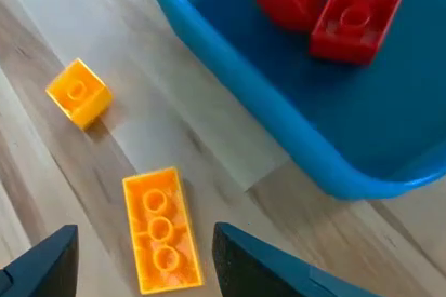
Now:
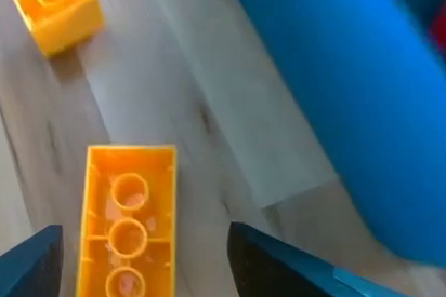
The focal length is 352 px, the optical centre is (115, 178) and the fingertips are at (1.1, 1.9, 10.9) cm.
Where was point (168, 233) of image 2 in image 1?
[184, 220]
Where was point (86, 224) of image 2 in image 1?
[133, 227]
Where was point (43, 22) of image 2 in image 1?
[76, 110]
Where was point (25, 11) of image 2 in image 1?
[63, 106]
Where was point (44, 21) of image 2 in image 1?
[77, 109]
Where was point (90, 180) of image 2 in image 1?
[129, 200]
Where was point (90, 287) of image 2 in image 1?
[145, 263]
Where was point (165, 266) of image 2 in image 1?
[187, 240]
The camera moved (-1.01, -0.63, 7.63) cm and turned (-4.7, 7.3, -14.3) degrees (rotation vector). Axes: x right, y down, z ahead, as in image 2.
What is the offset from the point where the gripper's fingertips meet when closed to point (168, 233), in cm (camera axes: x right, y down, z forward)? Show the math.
In image 1: (184, 220)
Lens distortion: small
With the camera's turn undone = (184, 220) rotated by (4.7, -7.3, 14.3) degrees = (130, 201)
Shift in x = 130 - 168 = -38 px
Pixels from centre = 130 - 115 = 15 px
Depth = (focal length × move right - pixels from centre × move ahead) / shift = (352 × (-1.01) - 15 × 7.63) / (-38) = (-355.52 - 114.45) / (-38) = -469.97 / (-38) = 12.4 cm
Right of the camera = (x - centre x) × depth / focal length = (168 - 115) × 12.4 / 352 = 1.9 cm
Down from the camera = (y - centre y) × depth / focal length = (233 - 178) × 12.4 / 352 = 1.9 cm
From the fingertips = (right, down, depth) - fingertips = (1.9, 1.9, 12.4) - (1.1, 1.9, 10.9) = (0.8, 0.0, 1.5) cm
Between the fingers? maybe
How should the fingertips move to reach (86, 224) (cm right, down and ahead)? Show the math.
In image 1: (133, 227)
Lens distortion: small
With the camera's turn undone = (133, 227) rotated by (4.7, -7.3, 14.3) degrees = (80, 196)
Shift in y = 196 - 224 = -28 px
Pixels from centre = 196 - 178 = 18 px
Depth = (focal length × move down - pixels from centre × move ahead) / shift = (352 × (-0.63) - 18 × 7.63) / (-28) = (-221.76 - 137.34) / (-28) = -359.1 / (-28) = 12.8 cm
Right of the camera = (x - centre x) × depth / focal length = (86 - 115) × 12.8 / 352 = -1.1 cm
Down from the camera = (y - centre y) × depth / focal length = (224 - 178) × 12.8 / 352 = 1.7 cm
From the fingertips = (right, down, depth) - fingertips = (-1.1, 1.7, 12.8) - (1.1, 1.9, 10.9) = (-2.2, -0.2, 1.9) cm
Between the fingers? no
